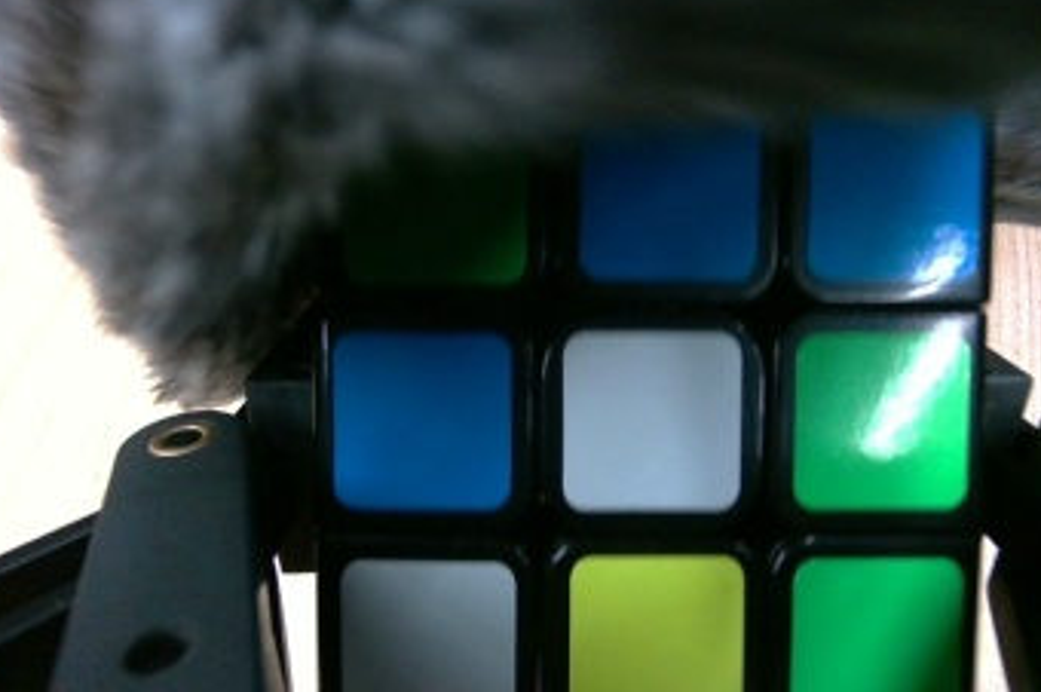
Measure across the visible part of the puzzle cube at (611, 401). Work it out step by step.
Actual span ≈ 6.7 cm
Opposite edges: (319, 401), (978, 401)
Apparent span = 978 - 319 = 659 px
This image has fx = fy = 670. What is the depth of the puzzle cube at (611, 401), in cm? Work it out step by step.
Distance = focal length * actual span / apparent span = 670 * 6.7 / 659 = 6.8 cm
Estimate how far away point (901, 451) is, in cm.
6.7
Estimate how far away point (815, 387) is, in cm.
6.7
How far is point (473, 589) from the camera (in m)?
0.068
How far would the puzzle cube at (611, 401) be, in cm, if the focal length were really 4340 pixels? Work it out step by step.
Distance = focal length * actual span / apparent span = 4340 * 6.7 / 659 = 44.1 cm
